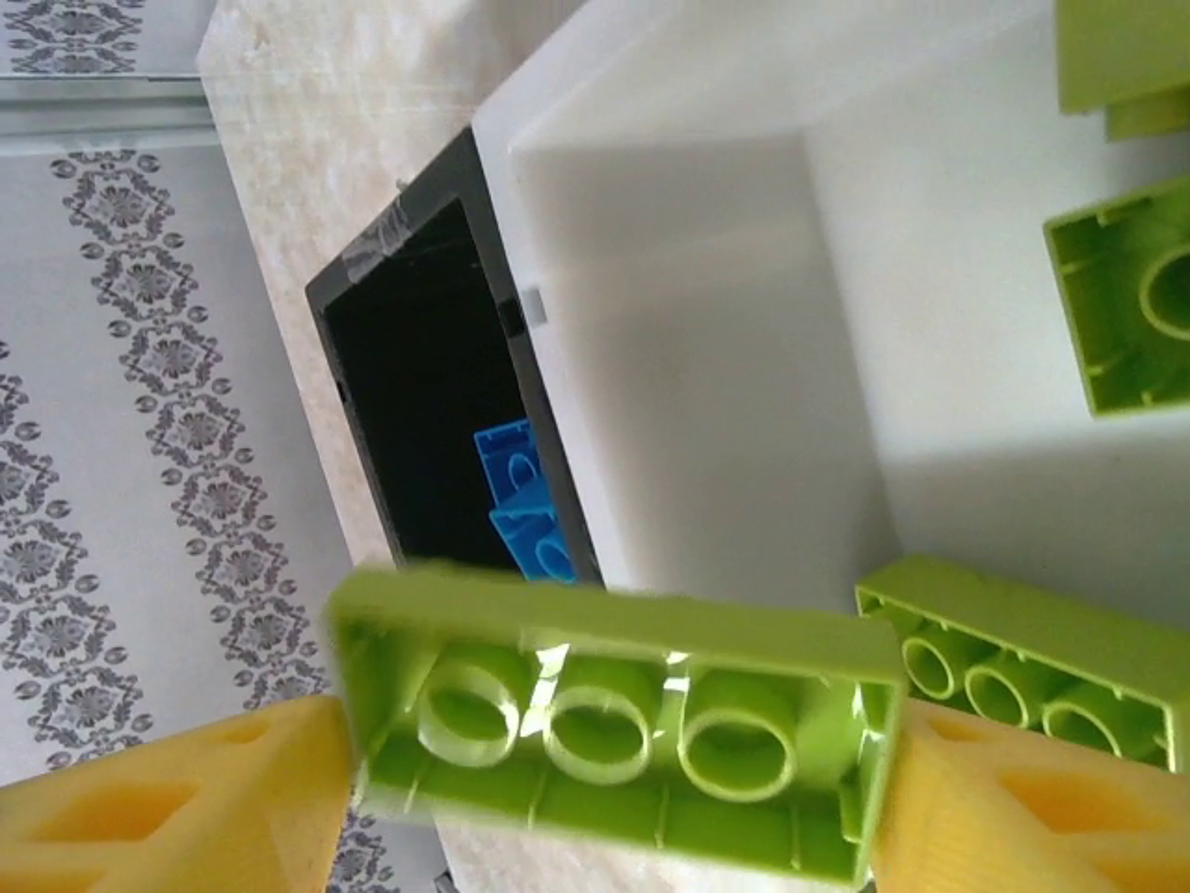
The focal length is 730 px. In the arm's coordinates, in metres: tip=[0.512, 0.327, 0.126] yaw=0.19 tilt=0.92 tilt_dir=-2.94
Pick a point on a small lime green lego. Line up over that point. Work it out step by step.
Small lime green lego: at (1122, 250)
Where the gripper would land: (600, 730)
Gap right in the image ≈ 0.013 m
Gap up in the image ≈ 0.051 m
Image right, in the arm's axes = (cos(yaw), sin(yaw)) = (cos(0.19), sin(0.19)) = (0.982, 0.189)
Image up, in the arm's axes = (-sin(yaw), cos(yaw)) = (-0.189, 0.982)
Move = gap right * image right + gap up * image up = 0.013 * (0.982, 0.189) + 0.051 * (-0.189, 0.982) = (0.003, 0.053) m
New position = tip + move = (0.512, 0.327) + (0.003, 0.053) = (0.515, 0.380) m
Distance to move = sqrt(0.003^2 + 0.053^2) = 0.053 m
Lined up before the move (within 0.02 m)? 0.053 >= 0.02, so no
